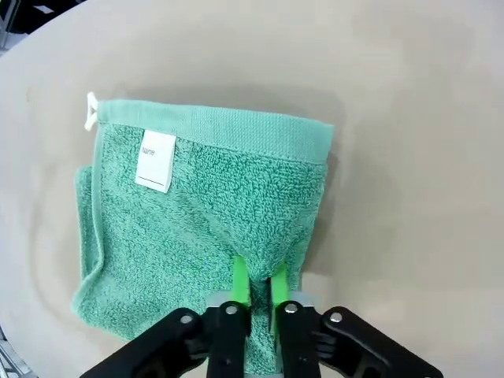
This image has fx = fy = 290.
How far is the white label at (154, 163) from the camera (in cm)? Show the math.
Physical size ~ 3.1 cm
Edge pixels: (151, 188), (159, 132)
Size in the image = sqrt((159 - 151)**2 + (188 - 132)**2) = 57 px
Depth = focal length * physical size / size in the image = 290 * 3.1 / 57 = 15.8 cm
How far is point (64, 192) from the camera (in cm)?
24.0
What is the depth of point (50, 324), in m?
0.29
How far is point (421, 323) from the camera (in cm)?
13.9
